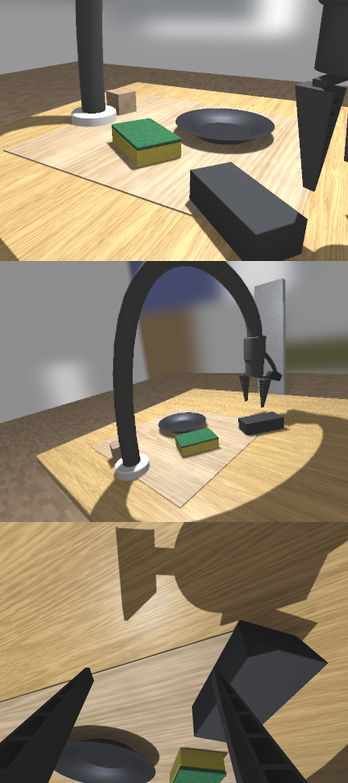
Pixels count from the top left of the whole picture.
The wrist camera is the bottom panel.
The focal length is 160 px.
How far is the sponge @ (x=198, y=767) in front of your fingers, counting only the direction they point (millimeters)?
28 millimeters
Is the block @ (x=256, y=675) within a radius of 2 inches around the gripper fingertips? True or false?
false
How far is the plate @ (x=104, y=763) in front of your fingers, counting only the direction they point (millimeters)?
59 millimeters
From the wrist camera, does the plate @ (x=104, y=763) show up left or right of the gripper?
left
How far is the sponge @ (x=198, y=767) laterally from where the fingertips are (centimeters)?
right: 5.1 centimeters
